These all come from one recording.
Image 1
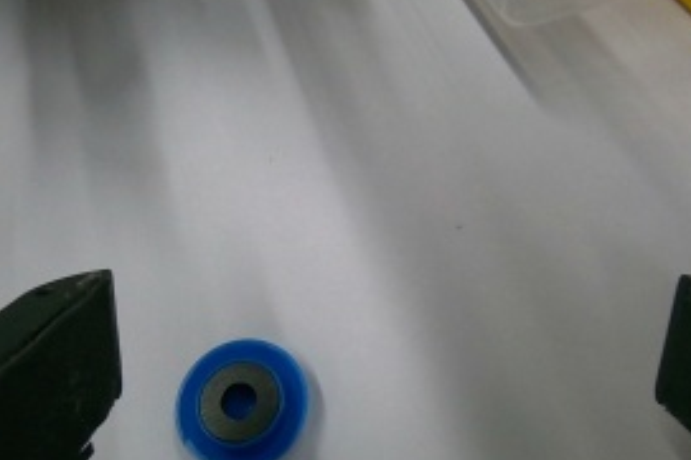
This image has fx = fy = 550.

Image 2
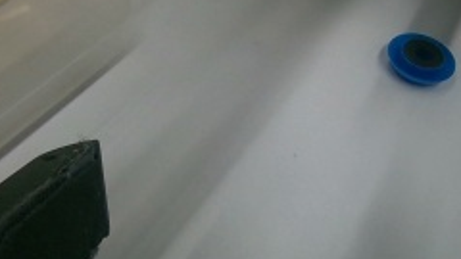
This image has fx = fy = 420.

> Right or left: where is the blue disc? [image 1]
left
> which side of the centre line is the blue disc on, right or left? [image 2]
right
